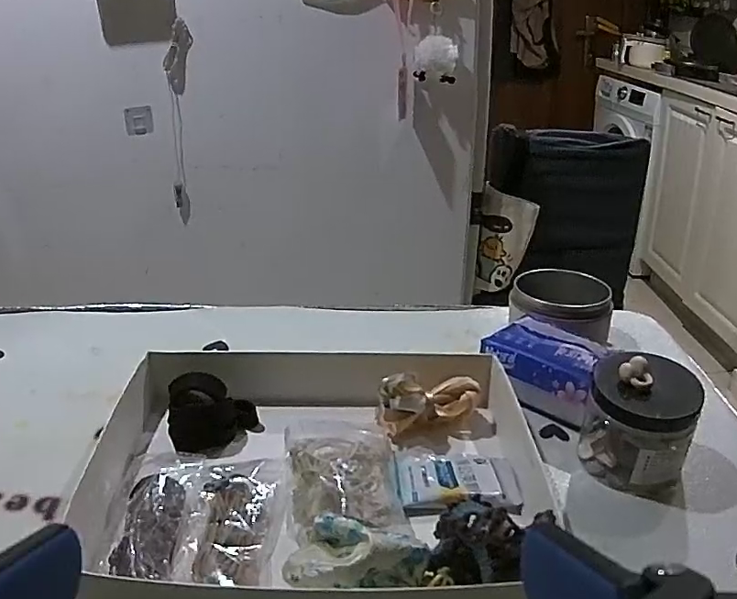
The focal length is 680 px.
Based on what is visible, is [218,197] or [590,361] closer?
[590,361]

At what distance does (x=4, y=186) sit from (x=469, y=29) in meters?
1.036

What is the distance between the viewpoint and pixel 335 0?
1234 millimetres

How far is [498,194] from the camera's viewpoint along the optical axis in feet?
4.862

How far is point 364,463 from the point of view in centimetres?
50.4

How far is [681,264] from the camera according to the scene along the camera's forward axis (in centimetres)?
253.5

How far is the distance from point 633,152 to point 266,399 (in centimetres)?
116.2

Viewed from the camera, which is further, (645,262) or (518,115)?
(518,115)

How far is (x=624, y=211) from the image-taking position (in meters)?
1.514

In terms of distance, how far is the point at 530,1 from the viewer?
3218mm

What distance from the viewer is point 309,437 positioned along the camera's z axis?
58.0cm

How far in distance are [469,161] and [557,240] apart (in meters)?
0.294

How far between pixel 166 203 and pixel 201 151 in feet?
0.443

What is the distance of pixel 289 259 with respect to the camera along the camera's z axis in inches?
56.96

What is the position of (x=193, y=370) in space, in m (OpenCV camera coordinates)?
(-0.161, 0.064, 0.613)

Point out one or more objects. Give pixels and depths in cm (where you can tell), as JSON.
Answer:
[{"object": "dark-lidded glass jar", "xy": [646, 426]}, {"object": "black scrunchie", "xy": [206, 410], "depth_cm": 55.3}, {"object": "metal tin", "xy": [564, 302], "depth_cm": 76.1}, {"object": "pale blue scrunchie", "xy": [348, 549], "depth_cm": 40.6}, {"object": "beige scrunchie", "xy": [426, 401], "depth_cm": 59.0}, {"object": "dark scrunchie", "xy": [477, 531], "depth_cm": 40.0}]

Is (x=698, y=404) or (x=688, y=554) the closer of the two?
(x=688, y=554)

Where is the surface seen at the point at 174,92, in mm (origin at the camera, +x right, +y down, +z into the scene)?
(-381, -423, 1291)
